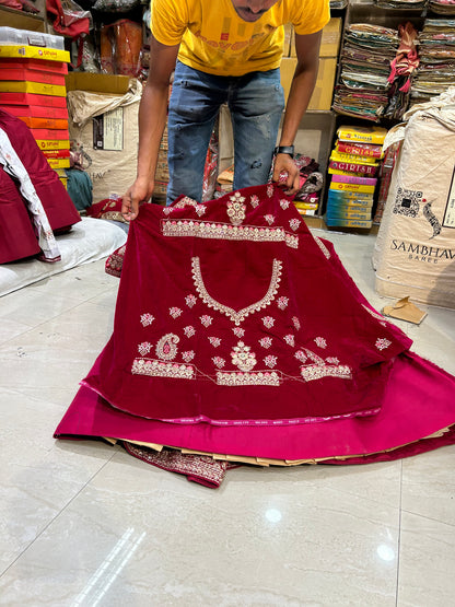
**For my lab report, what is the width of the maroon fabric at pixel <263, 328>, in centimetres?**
around 86.6 centimetres

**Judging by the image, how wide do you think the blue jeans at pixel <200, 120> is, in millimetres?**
around 452 millimetres

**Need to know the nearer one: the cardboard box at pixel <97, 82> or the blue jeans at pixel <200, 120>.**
the blue jeans

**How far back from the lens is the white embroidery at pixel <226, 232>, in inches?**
around 81.5 inches

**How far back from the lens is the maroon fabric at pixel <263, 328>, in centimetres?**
around 202.6 centimetres

